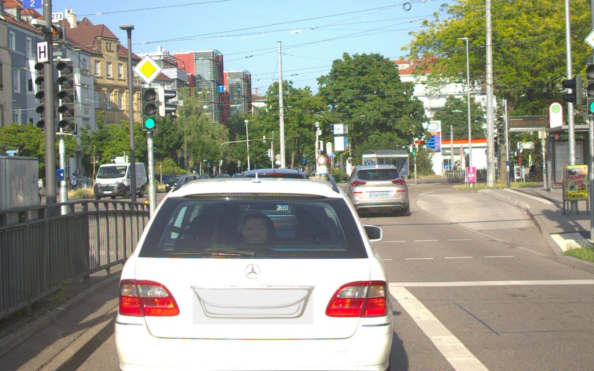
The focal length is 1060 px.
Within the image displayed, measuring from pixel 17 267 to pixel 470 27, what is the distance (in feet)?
192

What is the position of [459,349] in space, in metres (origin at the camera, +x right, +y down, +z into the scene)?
(1.42, 1.44, 9.18)

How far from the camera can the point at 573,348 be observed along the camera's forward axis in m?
9.15

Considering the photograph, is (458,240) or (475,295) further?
(458,240)

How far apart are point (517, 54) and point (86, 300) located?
59839mm

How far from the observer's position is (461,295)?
13.0 m

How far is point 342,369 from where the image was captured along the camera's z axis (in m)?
5.92

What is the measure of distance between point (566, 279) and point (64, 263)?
7271 mm

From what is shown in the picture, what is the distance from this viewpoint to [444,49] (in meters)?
67.7

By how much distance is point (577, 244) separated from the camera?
65.1 feet

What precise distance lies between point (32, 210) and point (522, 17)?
6121 cm

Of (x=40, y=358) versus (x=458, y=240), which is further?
(x=458, y=240)

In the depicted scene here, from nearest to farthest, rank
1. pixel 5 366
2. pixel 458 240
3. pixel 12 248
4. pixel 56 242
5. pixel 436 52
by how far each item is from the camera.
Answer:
1. pixel 5 366
2. pixel 12 248
3. pixel 56 242
4. pixel 458 240
5. pixel 436 52

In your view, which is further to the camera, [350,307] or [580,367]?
[580,367]

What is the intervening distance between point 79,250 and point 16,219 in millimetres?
2401

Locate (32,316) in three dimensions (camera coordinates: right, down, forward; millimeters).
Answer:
(-2313, 1182, 9352)

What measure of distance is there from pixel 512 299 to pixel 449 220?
56.9ft

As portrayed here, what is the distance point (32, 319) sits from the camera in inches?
365

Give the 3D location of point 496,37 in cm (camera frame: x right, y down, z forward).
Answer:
(1211, -860, 6375)

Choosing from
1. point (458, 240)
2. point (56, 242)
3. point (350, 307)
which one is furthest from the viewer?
point (458, 240)

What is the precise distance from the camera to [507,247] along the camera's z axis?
20.1m

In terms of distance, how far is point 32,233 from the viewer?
9360mm

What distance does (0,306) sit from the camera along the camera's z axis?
8.32 m
